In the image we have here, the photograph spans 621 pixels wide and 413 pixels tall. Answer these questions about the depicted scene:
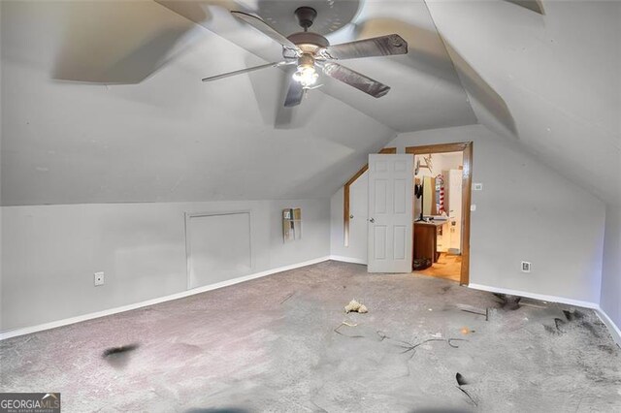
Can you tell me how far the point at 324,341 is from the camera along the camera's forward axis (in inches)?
108

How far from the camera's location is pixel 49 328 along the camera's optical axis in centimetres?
299

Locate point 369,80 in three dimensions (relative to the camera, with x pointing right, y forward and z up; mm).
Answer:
(428, 2242, 916)

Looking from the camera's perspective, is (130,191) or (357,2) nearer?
(357,2)

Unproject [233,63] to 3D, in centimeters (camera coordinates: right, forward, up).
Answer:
(-65, 260, 121)

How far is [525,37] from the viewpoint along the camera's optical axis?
1.34 m

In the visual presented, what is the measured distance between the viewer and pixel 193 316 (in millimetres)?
3311

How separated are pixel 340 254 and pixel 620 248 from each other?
3.91 meters

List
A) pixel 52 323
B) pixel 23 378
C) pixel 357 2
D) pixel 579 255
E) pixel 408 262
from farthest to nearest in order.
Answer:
pixel 408 262
pixel 579 255
pixel 52 323
pixel 23 378
pixel 357 2

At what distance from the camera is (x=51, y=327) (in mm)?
3002

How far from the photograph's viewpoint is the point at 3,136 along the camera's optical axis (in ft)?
7.29

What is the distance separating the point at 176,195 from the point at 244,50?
197cm

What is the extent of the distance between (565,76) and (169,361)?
3.09 meters

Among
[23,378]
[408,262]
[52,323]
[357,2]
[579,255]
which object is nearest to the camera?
[357,2]

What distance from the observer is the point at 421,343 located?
2.70 metres

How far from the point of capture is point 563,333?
2900 mm

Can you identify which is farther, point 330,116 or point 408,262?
point 408,262

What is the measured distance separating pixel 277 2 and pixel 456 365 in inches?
111

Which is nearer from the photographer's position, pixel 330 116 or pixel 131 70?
pixel 131 70

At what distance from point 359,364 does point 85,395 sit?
6.22ft

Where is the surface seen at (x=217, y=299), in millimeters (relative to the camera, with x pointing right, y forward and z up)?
(-1156, 3840, -1156)

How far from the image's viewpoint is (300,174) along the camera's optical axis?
473cm

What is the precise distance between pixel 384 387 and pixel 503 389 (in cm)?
80
